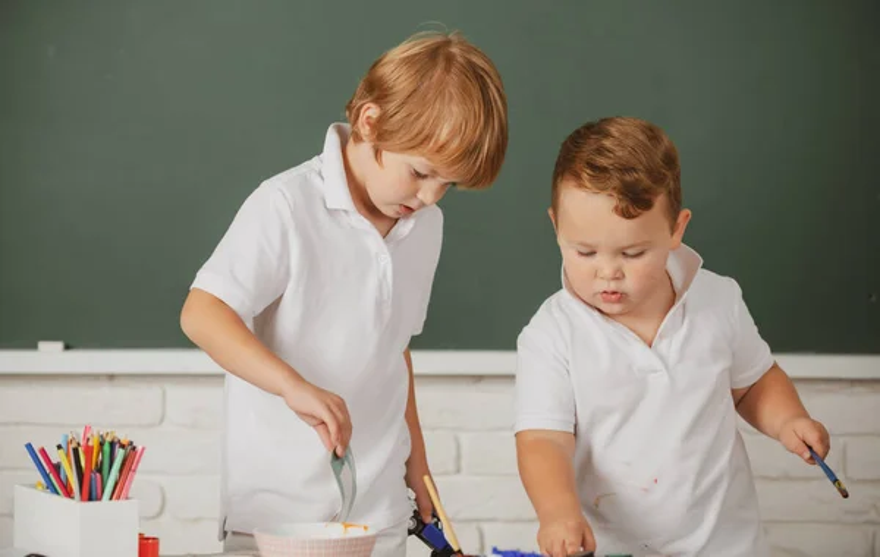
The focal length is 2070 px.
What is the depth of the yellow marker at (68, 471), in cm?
190.7
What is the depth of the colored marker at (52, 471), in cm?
192.6
